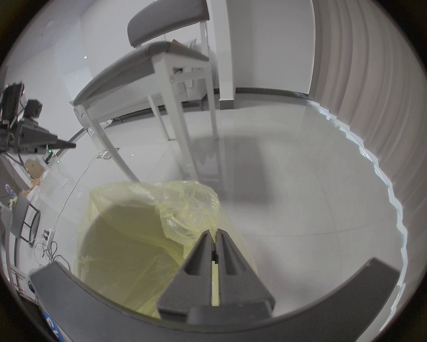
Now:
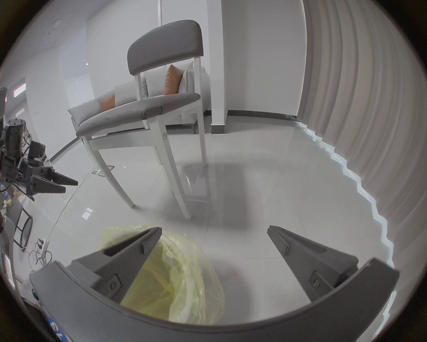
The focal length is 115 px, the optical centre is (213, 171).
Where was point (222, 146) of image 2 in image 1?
[232, 120]
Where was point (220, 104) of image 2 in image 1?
[228, 77]
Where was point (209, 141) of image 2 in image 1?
[219, 116]
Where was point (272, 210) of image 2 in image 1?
[293, 182]
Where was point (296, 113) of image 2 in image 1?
[307, 92]
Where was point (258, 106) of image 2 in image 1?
[268, 83]
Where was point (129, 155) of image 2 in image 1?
[134, 137]
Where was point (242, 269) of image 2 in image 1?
[264, 249]
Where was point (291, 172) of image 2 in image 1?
[308, 145]
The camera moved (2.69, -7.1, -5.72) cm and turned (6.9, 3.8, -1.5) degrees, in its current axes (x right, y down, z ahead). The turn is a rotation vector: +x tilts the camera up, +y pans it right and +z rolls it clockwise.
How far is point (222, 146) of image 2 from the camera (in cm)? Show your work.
Same point in image 1: (232, 120)
Lens distortion: small
With the camera's turn undone = (232, 120) rotated by (-6.9, -3.8, 1.5) degrees = (225, 137)
Shift in y = 137 - 146 = -9 px, too small to triangulate
Depth by eye ≈ 93.7 cm
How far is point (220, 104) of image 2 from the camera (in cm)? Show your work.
Same point in image 1: (228, 77)
Lens distortion: too large to triangulate
Depth by eye ≈ 96.1 cm
